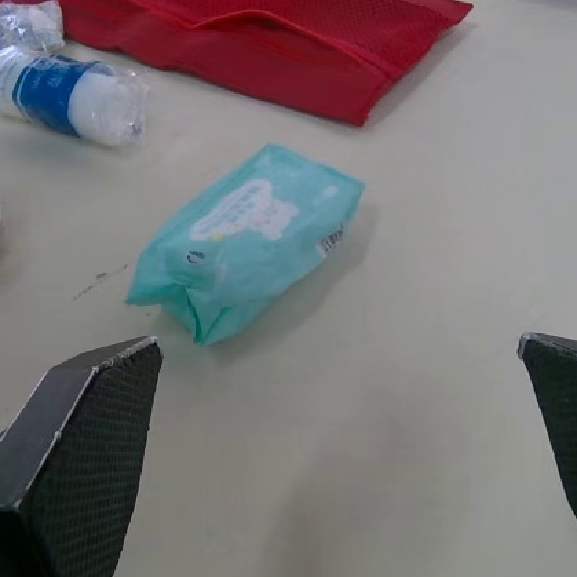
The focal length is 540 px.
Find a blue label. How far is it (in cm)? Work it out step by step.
Location: (44, 84)
Edges: (43, 123), (61, 57)
Size in the image = sqrt((61 - 43)^2 + (123 - 57)^2) = 68 px
Real size: about 3.3 cm
Distance from the camera = focal length * real size / size in the image = 540 * 3.3 / 68 = 26.2 cm
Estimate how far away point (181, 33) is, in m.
0.326
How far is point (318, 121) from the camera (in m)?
0.288
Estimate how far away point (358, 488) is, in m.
0.142
